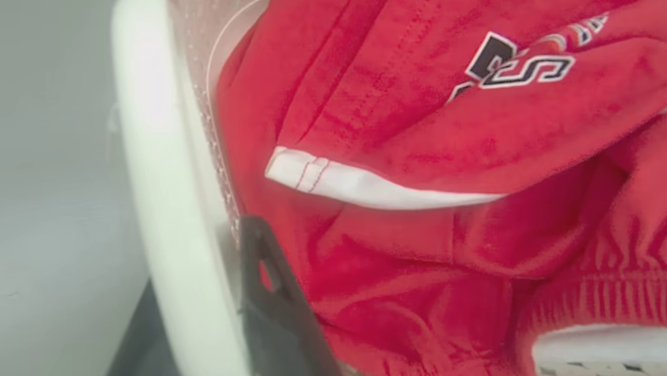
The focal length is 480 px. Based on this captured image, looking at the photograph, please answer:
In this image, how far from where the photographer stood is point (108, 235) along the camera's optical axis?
1.228 feet

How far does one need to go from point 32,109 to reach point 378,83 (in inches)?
12.50

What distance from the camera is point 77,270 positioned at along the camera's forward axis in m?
0.36

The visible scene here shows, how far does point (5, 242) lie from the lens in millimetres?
345

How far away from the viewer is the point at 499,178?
0.17 metres

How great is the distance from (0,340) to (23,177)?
13.2 cm

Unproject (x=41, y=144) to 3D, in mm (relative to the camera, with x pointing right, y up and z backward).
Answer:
(-236, 36, -361)

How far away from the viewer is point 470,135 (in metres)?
0.17

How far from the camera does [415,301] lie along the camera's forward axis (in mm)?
196

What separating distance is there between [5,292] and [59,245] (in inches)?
2.20

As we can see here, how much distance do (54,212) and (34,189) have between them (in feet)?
0.08

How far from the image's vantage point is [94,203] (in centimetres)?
37.3

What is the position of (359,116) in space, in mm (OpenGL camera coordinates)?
(9, 25, -179)

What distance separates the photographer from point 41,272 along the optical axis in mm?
353

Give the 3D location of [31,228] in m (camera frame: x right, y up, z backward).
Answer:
(-0.241, -0.033, -0.353)

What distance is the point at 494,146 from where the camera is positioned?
17.0cm
